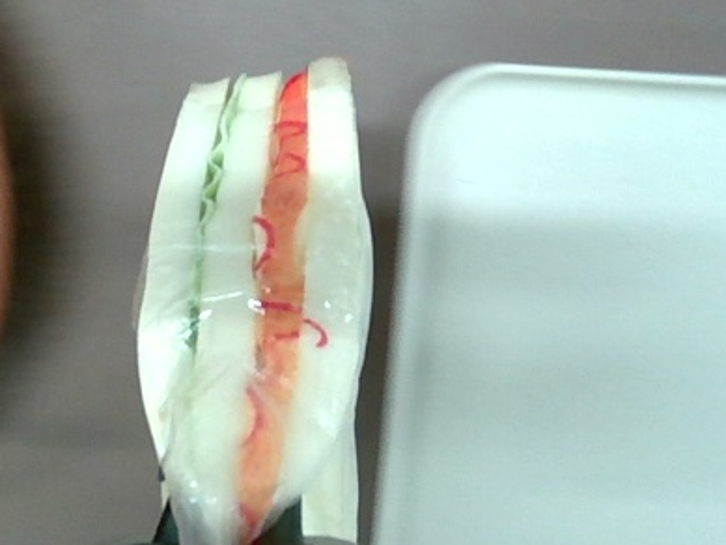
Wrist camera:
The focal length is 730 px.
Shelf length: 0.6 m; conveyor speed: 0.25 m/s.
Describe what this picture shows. A sandwich in clear wrap, with green and orange-red layers between white ones, is at the gripper beside an empty white tray on a grey-brown surface.
Tell me the distance from the camera to point [368, 239]. Measure in mm. The depth is 163 millimeters.
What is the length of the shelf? The shelf is 0.6 m long.
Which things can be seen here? A wrapped sandwich, a pale tray, dark gripper tips at the bottom edge and part of a blurry brownish object at the left edge, all over a grey-brown surface.
Which of the sandwich at [252, 329] and point [461, 400] is the camera farther from? Point [461, 400], it's more distant.
Work out how far the tray at [648, 359] is from the camera's viewpoint. Measure in mm. 329 millimeters, roughly.
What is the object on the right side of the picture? A white tray with rounded corners
